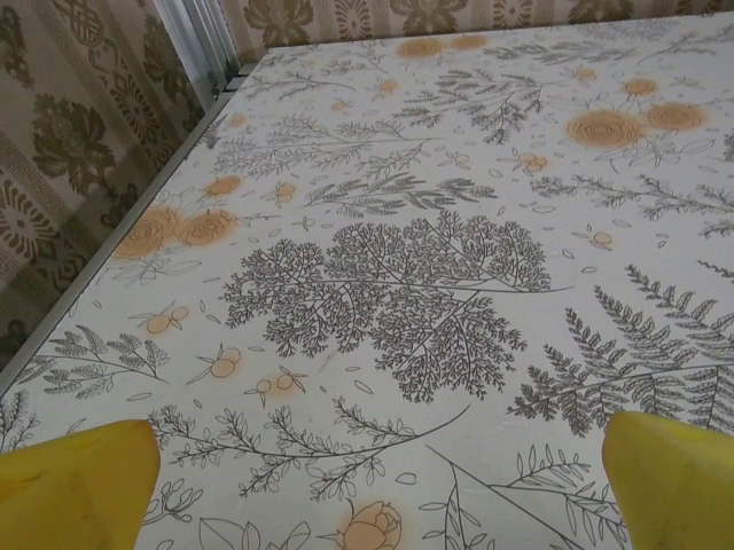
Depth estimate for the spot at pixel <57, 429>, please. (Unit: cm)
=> 18.7 centimetres
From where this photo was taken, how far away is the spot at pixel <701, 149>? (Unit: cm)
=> 24.0 centimetres
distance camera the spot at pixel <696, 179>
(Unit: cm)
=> 22.5 centimetres
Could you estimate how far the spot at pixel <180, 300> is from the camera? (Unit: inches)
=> 8.9 inches
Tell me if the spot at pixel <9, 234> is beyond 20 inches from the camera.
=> no
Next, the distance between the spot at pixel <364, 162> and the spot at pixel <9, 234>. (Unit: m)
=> 0.230 metres
